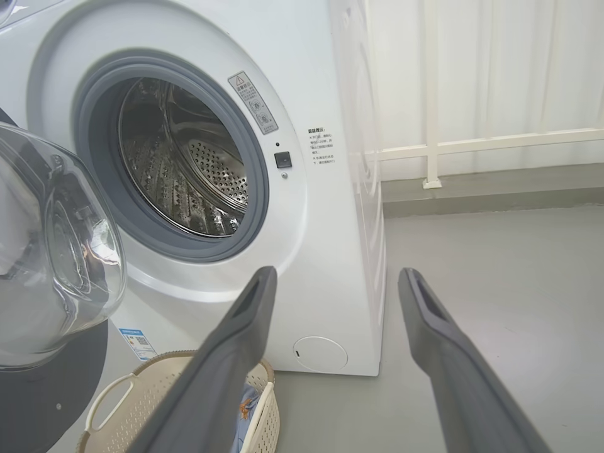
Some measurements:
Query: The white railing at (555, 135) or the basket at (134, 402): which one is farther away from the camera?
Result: The white railing.
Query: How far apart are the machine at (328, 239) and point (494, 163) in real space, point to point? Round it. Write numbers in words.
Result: One hundred seventeen centimetres.
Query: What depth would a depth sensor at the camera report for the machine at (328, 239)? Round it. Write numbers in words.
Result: Forty-six centimetres.
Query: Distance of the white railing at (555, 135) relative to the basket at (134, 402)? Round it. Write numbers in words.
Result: One hundred forty-eight centimetres.
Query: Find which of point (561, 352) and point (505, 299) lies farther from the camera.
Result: Point (505, 299).
